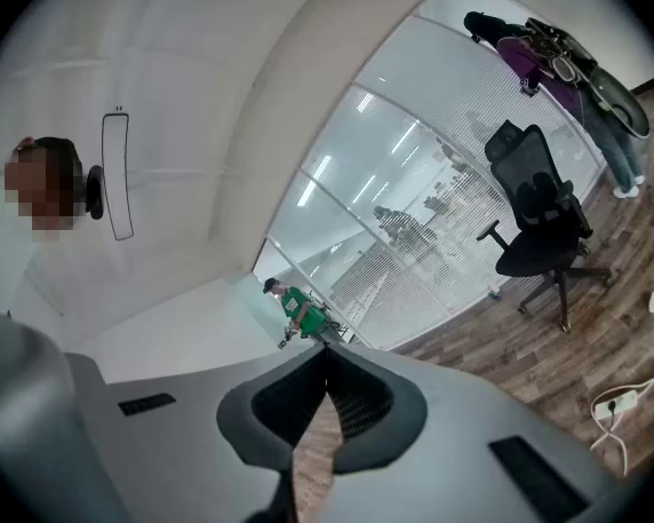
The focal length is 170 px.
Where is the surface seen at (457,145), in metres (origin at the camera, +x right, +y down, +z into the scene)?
(0.933, -0.808, 0.904)

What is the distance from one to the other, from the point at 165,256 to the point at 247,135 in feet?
6.637

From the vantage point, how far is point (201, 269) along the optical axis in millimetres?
2255

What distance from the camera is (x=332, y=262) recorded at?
1.744 meters

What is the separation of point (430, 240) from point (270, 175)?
1.692m

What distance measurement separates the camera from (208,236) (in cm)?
231.4

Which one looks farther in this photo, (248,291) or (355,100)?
(248,291)

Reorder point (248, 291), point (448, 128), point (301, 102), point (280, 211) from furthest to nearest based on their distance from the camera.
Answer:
1. point (248, 291)
2. point (280, 211)
3. point (301, 102)
4. point (448, 128)

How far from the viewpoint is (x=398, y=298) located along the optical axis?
1.515m

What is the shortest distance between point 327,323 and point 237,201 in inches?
75.63

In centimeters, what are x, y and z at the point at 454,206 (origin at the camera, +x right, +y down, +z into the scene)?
(94.5, -39.8, 107.5)

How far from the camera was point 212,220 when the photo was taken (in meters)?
2.253

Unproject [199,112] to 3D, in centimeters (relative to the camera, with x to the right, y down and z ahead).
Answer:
(-122.7, -141.9, 109.4)

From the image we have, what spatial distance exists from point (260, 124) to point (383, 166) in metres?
1.427

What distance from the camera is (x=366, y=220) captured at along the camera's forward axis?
4.748ft

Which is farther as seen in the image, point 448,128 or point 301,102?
point 301,102

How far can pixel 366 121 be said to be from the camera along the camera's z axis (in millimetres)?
1146

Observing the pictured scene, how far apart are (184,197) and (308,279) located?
1809 mm

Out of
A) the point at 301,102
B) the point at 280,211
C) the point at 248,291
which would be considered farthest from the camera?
the point at 248,291

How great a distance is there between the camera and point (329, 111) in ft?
4.001

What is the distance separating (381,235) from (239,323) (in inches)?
83.52

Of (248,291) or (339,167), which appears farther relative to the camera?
(248,291)

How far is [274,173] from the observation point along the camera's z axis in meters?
1.666
